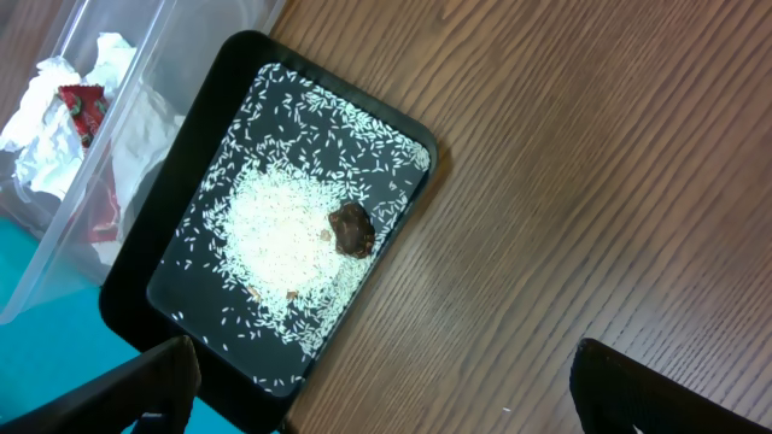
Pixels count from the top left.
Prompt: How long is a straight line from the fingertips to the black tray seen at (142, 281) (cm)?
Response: roughly 33.7 centimeters

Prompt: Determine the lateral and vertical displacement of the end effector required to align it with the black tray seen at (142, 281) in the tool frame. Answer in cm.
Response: left 21.8 centimeters and down 12.9 centimeters

